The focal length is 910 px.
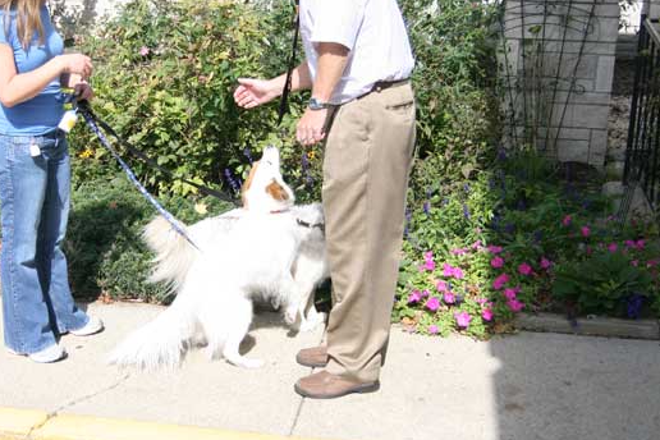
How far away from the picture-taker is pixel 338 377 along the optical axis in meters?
4.00

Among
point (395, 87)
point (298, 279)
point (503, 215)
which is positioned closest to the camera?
point (395, 87)

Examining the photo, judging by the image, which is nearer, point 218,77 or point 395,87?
point 395,87

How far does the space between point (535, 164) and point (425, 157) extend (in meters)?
0.72

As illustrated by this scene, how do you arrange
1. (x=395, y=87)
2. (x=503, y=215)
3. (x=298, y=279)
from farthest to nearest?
(x=503, y=215), (x=298, y=279), (x=395, y=87)

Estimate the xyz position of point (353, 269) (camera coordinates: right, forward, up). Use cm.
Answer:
(10, 381, -20)

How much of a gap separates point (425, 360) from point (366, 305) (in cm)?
67

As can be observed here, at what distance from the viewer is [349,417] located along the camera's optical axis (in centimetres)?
385

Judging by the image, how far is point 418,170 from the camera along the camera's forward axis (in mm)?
5824

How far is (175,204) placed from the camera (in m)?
5.61

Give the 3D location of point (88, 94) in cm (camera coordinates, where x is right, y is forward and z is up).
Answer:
(-110, 408, 58)

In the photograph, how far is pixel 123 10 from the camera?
6.82 meters

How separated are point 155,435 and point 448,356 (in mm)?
1518

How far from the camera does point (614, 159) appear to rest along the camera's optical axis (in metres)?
7.06

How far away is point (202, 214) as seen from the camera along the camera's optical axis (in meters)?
5.47

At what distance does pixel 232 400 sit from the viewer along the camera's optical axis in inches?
157

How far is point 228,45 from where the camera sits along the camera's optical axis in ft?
18.8

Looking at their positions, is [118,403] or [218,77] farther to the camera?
[218,77]

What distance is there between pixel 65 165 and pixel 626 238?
3128 millimetres

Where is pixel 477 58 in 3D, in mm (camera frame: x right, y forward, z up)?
(1062, 6632, 1169)

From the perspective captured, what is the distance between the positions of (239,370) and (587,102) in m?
3.66

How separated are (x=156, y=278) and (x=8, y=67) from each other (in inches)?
54.9

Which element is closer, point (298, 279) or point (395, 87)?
point (395, 87)
